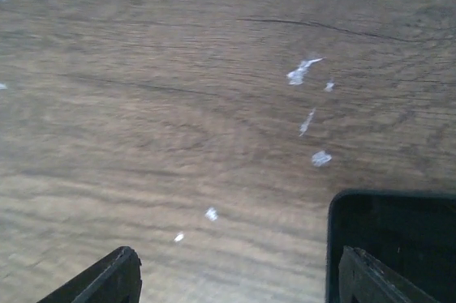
whats the distance gripper tips -> the phone located at (415, 242)
Roughly is fine.
3 inches
